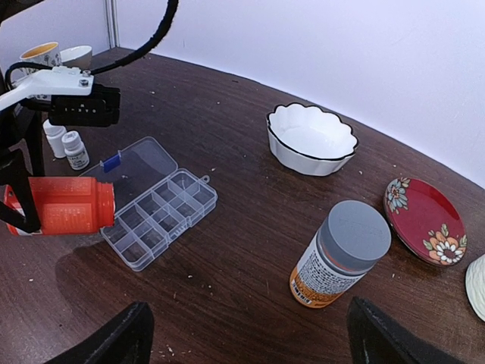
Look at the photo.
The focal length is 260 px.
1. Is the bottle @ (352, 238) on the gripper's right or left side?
right
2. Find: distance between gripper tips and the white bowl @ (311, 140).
34.9 centimetres
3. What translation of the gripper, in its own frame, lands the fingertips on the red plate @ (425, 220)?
right: 26.2 centimetres, down: 9.2 centimetres, forward: 20.1 centimetres
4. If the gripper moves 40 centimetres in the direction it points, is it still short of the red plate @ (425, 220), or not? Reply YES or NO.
NO
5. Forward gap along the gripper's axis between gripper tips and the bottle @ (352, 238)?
6.9 centimetres
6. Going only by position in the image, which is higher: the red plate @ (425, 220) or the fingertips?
the red plate @ (425, 220)
